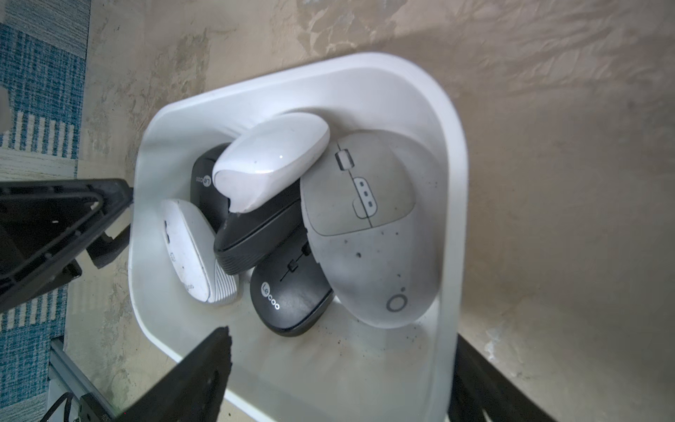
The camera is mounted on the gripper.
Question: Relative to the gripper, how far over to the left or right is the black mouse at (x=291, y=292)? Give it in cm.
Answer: left 3 centimetres

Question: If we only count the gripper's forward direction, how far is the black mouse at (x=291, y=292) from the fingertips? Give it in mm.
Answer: around 50 millimetres

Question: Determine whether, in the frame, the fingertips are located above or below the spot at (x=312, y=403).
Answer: above

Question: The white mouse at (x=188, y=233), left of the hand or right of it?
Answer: left

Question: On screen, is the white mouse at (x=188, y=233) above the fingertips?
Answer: yes

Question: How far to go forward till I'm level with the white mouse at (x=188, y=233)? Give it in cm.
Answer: around 9 centimetres

